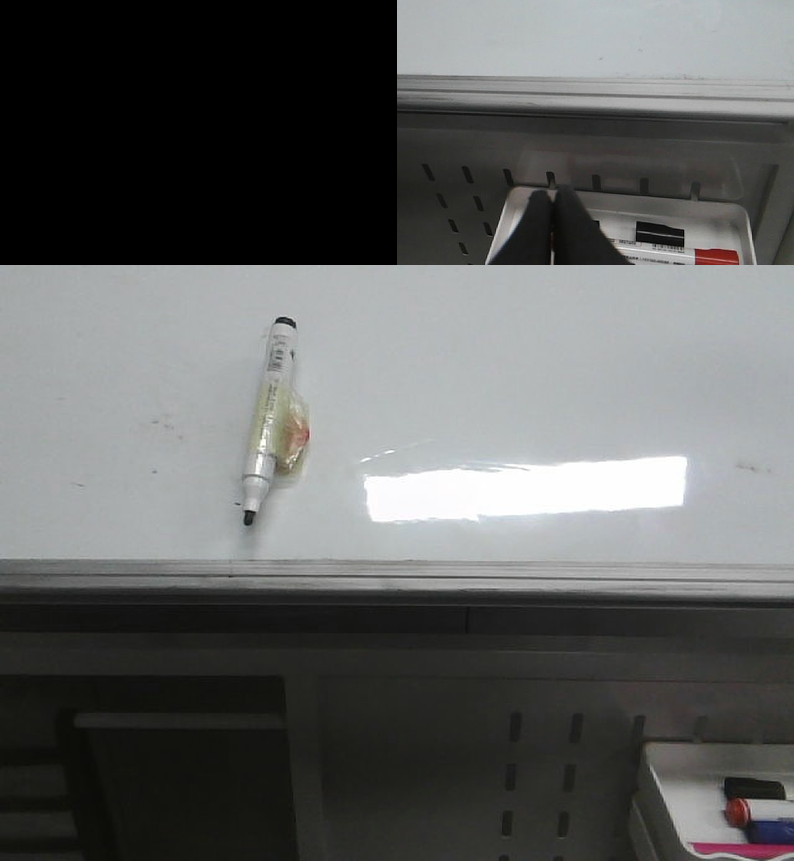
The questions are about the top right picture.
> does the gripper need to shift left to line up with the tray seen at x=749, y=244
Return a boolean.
false
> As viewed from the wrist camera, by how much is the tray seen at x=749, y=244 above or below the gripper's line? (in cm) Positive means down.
12.9
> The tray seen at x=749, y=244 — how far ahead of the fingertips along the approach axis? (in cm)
14.6
